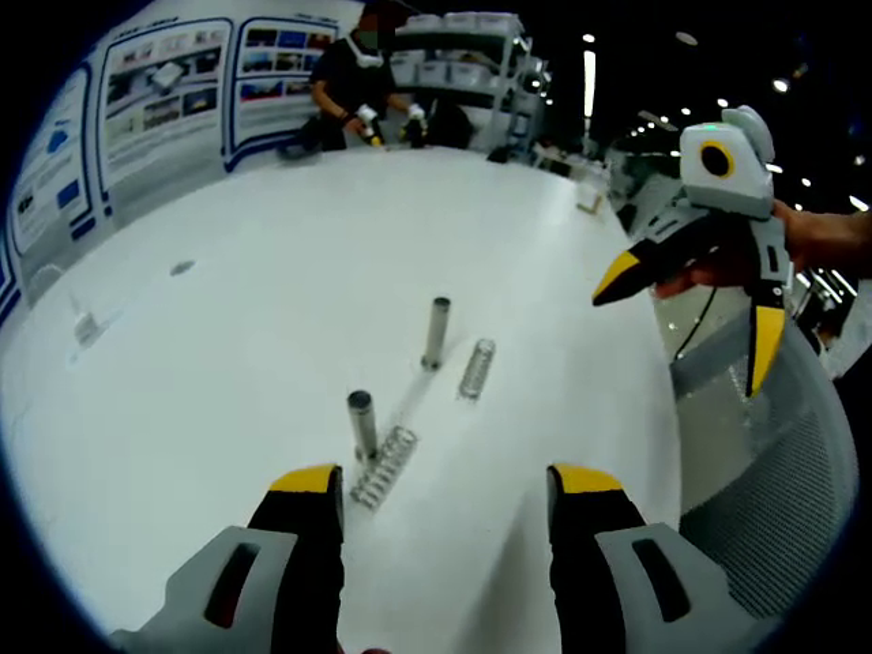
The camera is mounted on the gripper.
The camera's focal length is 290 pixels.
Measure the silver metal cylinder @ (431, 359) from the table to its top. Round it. Its top is 6 cm up.
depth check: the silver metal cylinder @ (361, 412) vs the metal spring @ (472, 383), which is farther The metal spring is deeper.
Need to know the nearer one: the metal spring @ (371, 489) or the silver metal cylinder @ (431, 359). Closer: the metal spring
